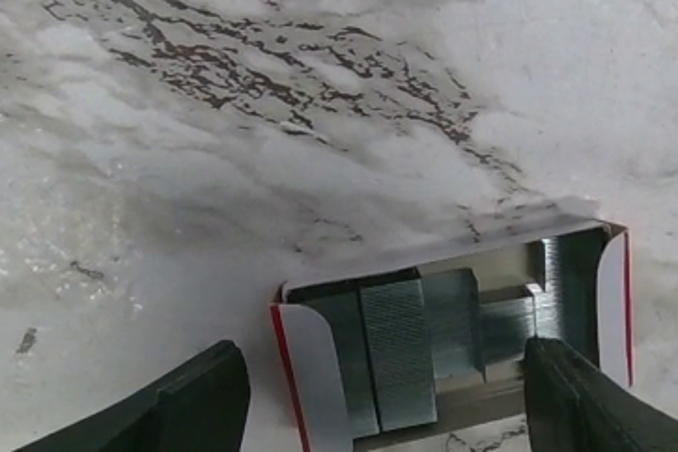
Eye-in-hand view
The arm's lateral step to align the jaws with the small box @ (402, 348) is 4 millimeters right.
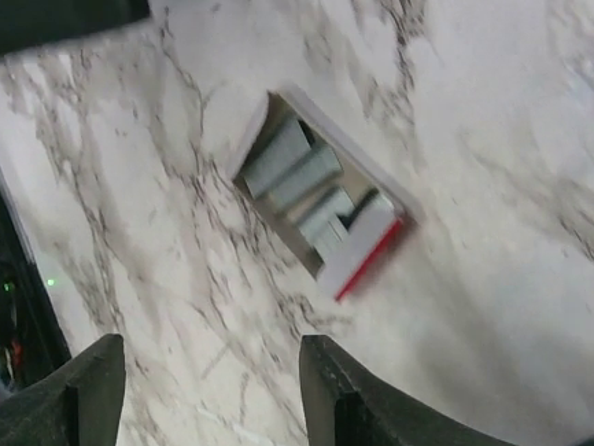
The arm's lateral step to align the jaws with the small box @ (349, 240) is 47 millimeters right.
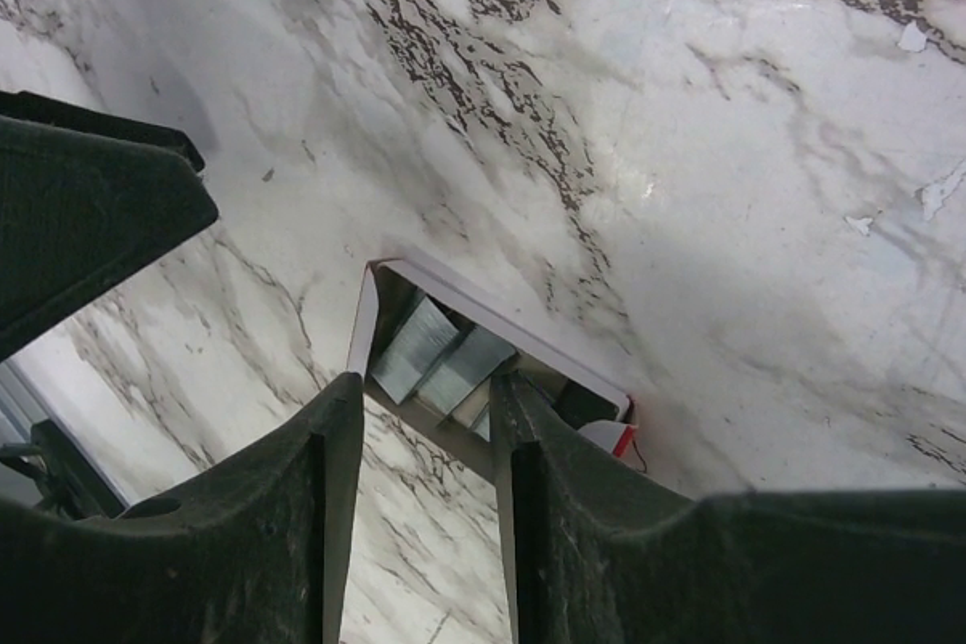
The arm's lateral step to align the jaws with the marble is 47 millimeters right.
